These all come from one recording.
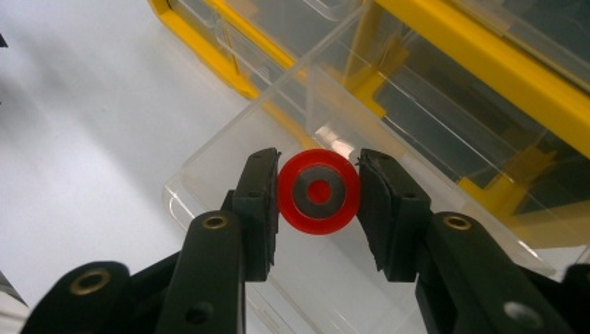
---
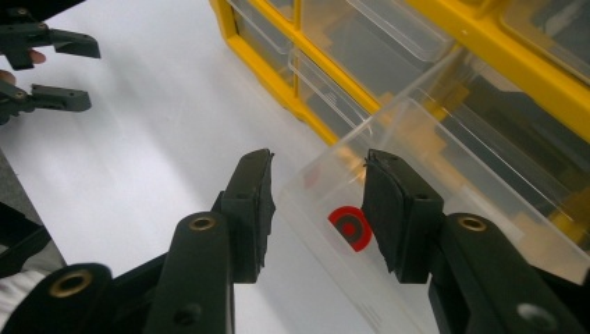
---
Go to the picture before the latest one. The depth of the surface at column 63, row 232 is 29 cm.
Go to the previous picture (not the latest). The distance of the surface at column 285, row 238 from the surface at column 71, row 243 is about 20 cm.
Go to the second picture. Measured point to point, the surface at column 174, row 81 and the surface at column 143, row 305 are 36 cm apart.
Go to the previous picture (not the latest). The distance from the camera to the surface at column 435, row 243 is 7 cm.
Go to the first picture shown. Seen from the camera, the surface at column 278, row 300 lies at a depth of 28 cm.
